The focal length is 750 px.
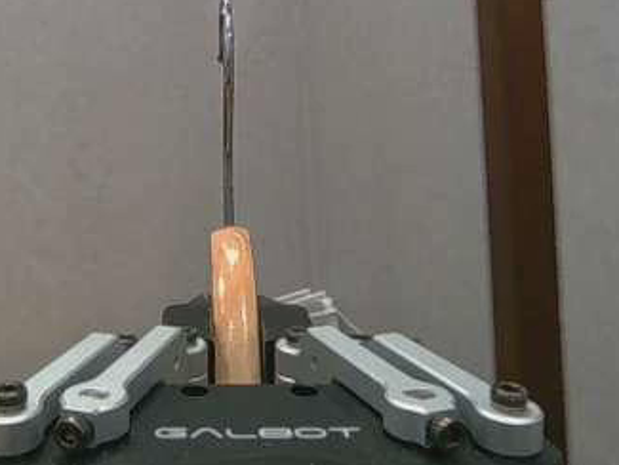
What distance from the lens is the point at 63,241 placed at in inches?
84.51

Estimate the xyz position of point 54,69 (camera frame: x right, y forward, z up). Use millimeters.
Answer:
(-751, 2101, 479)

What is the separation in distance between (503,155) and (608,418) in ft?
2.77

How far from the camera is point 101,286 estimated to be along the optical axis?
220.8cm

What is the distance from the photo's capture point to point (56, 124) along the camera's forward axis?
211.5 centimetres

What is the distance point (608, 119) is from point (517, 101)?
73.2 centimetres

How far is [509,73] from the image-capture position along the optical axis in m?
0.58

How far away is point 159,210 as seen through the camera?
2278mm

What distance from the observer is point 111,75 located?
2182 millimetres

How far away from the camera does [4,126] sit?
204.6 centimetres

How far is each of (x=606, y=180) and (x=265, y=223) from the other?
1.27 metres

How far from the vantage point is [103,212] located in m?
2.20

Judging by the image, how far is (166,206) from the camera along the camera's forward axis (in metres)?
2.29

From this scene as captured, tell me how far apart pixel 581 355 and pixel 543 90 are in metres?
0.82

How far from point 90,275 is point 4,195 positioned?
0.35m

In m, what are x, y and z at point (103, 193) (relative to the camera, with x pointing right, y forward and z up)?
(-0.617, 2.194, 0.115)

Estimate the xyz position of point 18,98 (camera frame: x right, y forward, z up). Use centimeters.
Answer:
(-84.4, 205.8, 38.7)
